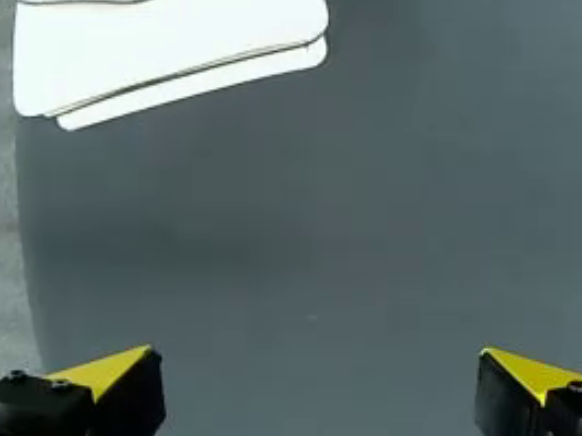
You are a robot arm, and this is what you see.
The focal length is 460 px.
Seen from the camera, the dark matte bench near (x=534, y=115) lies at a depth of 29.8 cm.
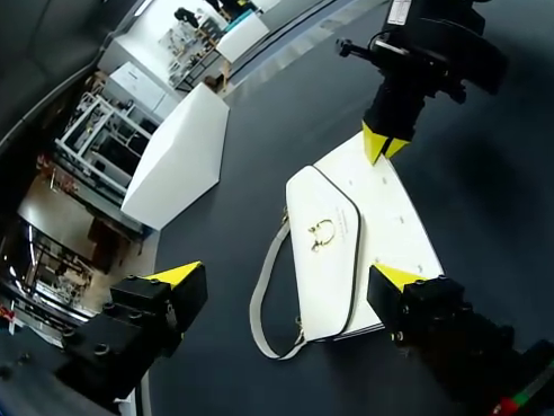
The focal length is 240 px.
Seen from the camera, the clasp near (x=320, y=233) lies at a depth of 23.5 cm.
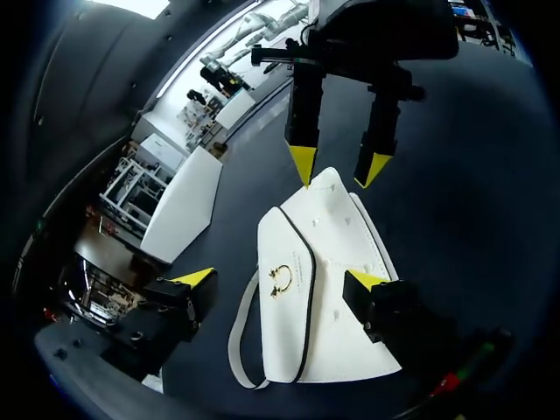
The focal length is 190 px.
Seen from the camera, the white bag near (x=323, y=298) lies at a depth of 13.0 cm.
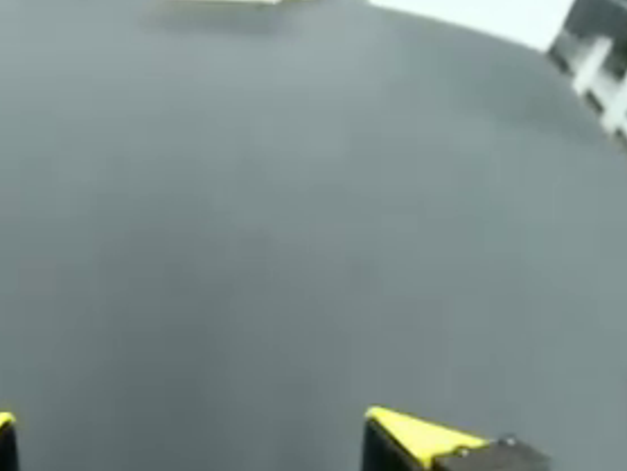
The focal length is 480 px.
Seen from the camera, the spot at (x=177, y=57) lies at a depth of 36.2 cm.
